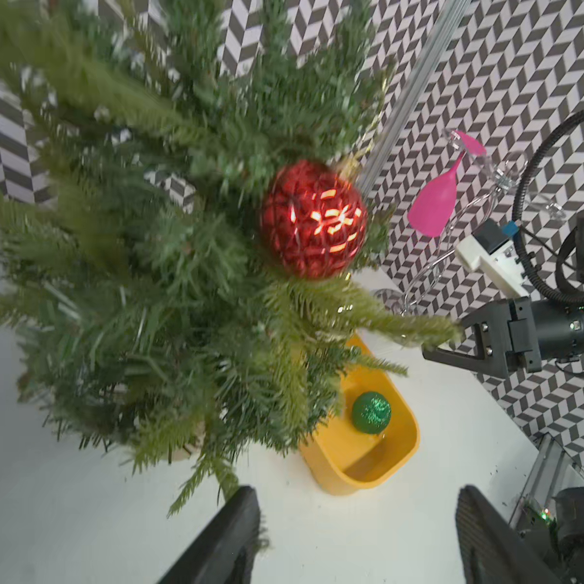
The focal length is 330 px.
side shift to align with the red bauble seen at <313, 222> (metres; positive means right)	-0.010
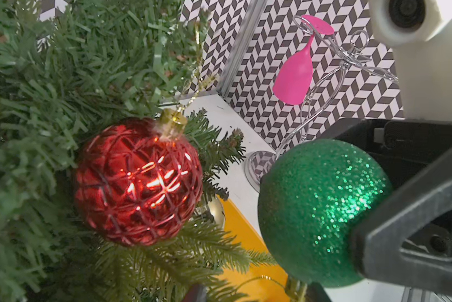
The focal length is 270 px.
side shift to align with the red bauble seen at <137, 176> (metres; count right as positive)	-0.038
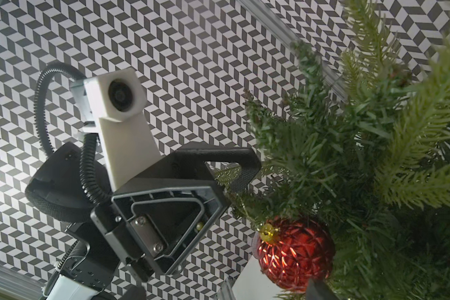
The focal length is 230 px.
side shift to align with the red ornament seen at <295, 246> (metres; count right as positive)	0.053
